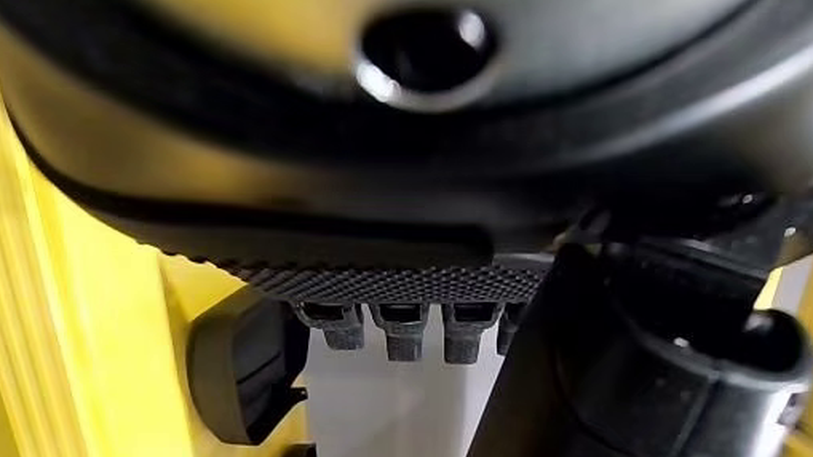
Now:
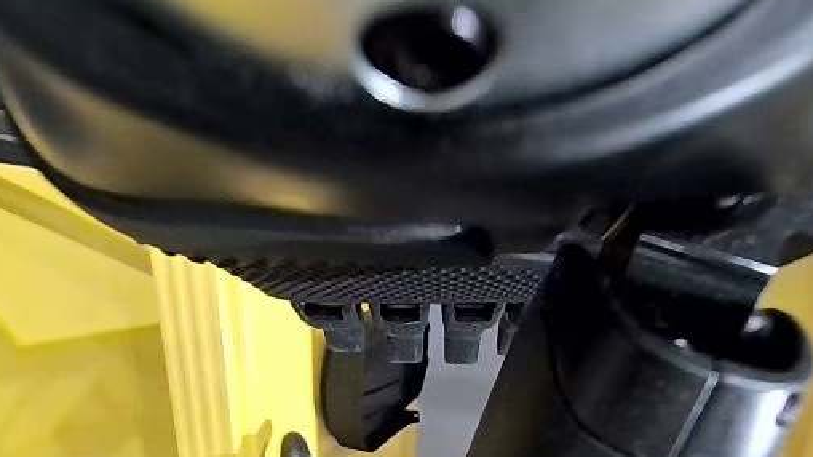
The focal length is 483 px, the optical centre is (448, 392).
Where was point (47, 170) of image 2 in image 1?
on the gripper
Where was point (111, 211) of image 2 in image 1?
on the gripper
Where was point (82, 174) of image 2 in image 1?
on the gripper
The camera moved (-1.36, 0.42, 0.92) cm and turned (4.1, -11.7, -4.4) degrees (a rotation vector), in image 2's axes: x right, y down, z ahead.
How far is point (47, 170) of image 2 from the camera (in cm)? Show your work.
Match in image 1: it moves with the camera, so can't triangulate
Estimated depth ~ 6.5 cm
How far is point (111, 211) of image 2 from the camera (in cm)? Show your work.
Match in image 1: it moves with the camera, so can't triangulate
Estimated depth ~ 6.9 cm
